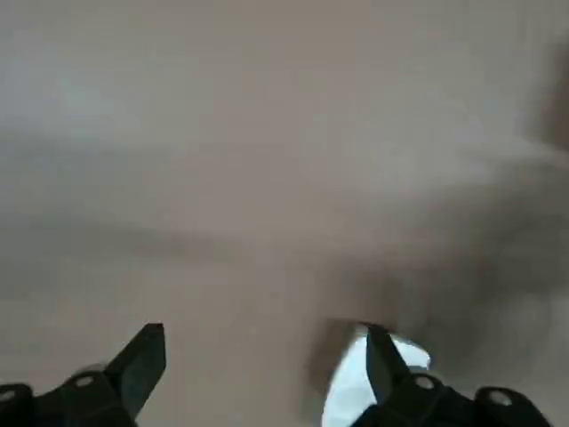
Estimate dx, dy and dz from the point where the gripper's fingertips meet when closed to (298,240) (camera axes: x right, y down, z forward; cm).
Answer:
(2.1, -2.8, 19.7)

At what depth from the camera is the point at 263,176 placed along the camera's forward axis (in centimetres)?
34.1

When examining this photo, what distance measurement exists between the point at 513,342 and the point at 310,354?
232 mm

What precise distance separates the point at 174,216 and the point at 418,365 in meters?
0.30

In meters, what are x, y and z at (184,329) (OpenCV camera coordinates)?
(-0.106, 0.117, 0.360)

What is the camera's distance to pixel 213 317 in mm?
360

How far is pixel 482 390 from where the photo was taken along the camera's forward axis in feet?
0.31

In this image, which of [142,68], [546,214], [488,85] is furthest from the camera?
[546,214]

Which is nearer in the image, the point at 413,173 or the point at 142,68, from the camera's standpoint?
the point at 142,68

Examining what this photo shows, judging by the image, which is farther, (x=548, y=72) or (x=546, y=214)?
(x=546, y=214)

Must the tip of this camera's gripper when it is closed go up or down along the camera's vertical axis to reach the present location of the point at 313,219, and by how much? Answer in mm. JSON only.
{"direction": "up", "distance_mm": 50}

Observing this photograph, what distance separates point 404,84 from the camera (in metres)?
0.34

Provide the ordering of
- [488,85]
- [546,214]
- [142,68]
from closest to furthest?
[142,68]
[488,85]
[546,214]

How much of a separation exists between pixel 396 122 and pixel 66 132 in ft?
1.04

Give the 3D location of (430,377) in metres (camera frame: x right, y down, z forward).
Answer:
(0.041, 0.045, 0.097)

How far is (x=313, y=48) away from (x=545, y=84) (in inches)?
9.30

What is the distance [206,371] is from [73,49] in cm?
34.2

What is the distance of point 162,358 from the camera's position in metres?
0.14

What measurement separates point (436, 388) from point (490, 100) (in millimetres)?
340

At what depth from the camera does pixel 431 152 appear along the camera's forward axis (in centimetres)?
34.7

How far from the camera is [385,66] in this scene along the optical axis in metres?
0.33

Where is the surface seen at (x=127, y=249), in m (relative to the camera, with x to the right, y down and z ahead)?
(-0.159, 0.031, 0.344)

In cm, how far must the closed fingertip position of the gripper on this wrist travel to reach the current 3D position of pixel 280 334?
22.4

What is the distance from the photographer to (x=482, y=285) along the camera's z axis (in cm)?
37.4

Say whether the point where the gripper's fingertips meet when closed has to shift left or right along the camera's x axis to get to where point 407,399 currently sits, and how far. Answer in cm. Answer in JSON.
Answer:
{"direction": "right", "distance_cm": 4.0}

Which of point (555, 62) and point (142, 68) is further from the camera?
point (555, 62)

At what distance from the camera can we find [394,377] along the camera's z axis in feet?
0.34
